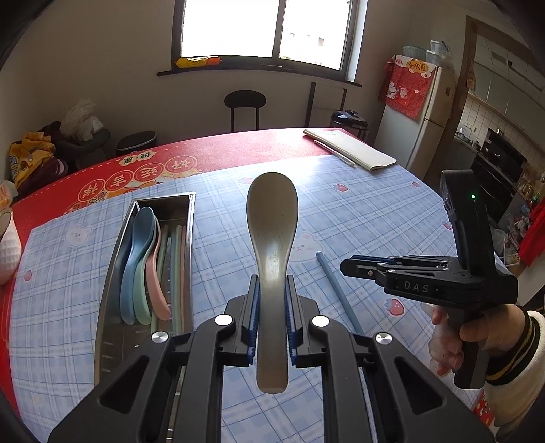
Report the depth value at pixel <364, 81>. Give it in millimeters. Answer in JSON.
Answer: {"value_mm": 1383}
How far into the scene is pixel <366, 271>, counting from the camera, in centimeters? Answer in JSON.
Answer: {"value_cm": 18.7}
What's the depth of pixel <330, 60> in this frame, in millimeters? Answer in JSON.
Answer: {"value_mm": 1292}
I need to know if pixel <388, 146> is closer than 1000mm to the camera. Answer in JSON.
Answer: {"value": false}
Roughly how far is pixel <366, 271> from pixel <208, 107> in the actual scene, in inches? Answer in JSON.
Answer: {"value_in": 48.6}
